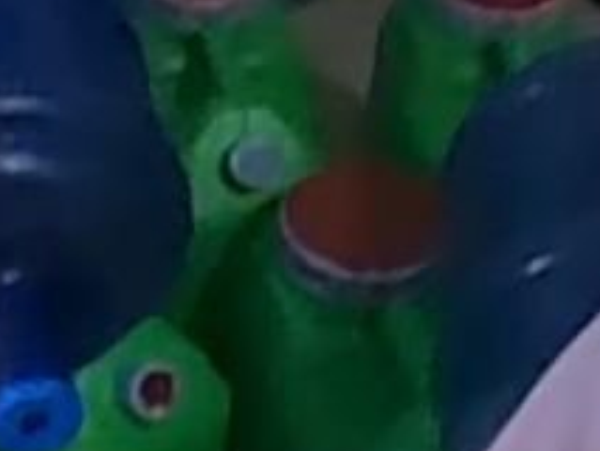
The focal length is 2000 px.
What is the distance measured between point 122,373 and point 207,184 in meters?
0.314

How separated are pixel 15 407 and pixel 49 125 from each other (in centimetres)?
19.8

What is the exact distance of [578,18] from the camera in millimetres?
2057

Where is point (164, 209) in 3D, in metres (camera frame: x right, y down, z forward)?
(-0.095, -0.011, 1.404)

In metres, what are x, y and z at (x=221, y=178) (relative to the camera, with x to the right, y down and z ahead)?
(-0.068, -0.040, 1.710)

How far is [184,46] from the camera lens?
1962 mm

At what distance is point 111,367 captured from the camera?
141.8 centimetres

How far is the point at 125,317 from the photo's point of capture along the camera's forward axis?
4.682 ft

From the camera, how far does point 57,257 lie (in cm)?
130.5

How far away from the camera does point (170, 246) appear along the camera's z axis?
1.458m

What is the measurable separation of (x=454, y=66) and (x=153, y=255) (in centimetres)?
61.7

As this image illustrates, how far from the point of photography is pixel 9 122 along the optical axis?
4.088 ft

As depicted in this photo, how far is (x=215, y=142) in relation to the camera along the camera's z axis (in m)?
1.686

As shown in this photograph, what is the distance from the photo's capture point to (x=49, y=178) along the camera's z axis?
1.277 meters

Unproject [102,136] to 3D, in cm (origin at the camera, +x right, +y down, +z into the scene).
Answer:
(-12.9, -5.8, 130.8)

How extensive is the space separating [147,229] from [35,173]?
0.137 m
